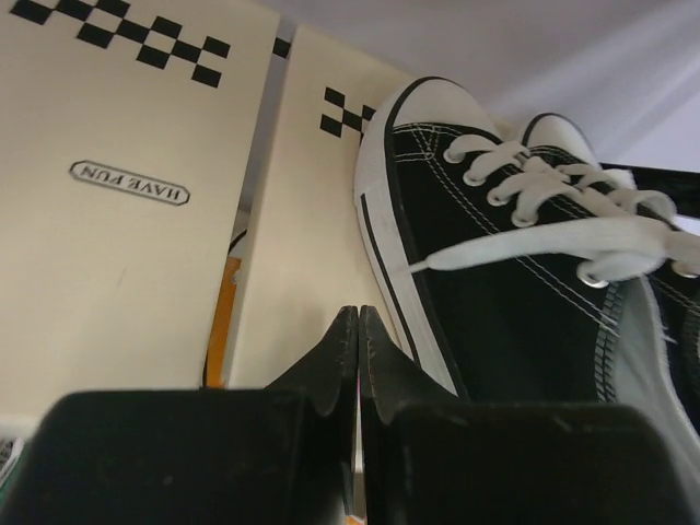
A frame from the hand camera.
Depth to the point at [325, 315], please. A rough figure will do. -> 0.17 meters
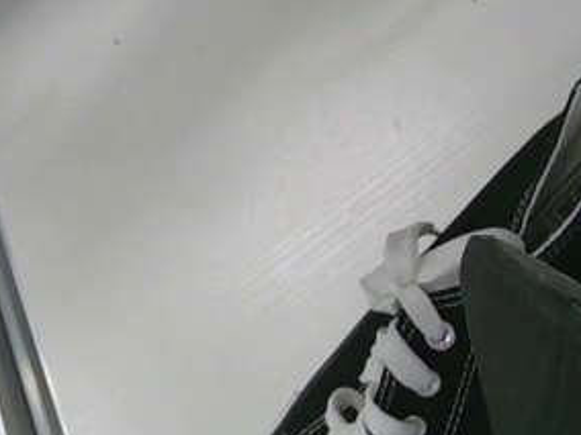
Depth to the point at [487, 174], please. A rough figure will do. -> 0.34 meters
